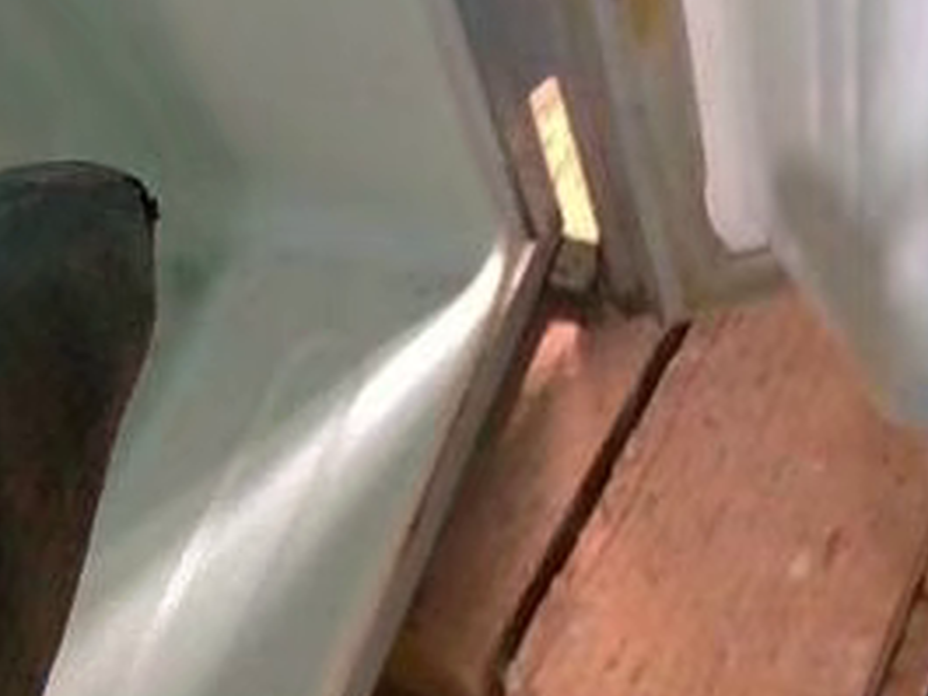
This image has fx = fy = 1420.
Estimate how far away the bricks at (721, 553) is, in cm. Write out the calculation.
True span ≈ 9.0 cm
Opposite edges: (602, 493), (896, 642)
Span in the image = √((896 - 602)² + (642 - 493)²) = 330 px
Distance = focal length · true span / span in the image = 1420 · 9.0 / 330 = 38.7 cm
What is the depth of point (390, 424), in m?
0.38
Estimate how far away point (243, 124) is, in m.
0.39
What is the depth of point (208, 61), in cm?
36.6
